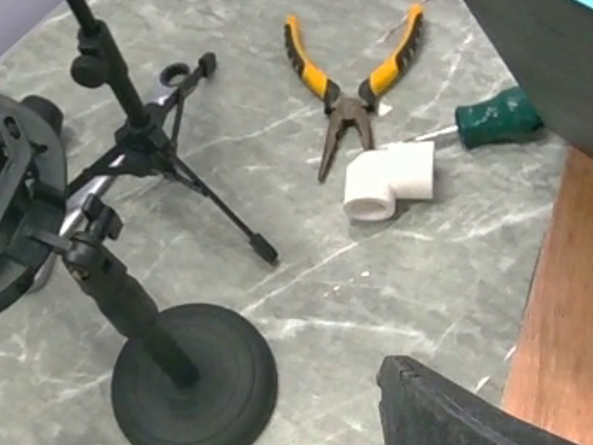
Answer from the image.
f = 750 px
Q1. How far off is the spot at (14, 147) from whoever took this picture?
A1. It's about 31.1 cm away.

Q2. How far off is the spot at (299, 264) from whoever took this picture?
A2. It's about 51.9 cm away.

Q3. How far off is the spot at (45, 71) from whoever took this picture?
A3. It's about 65.8 cm away.

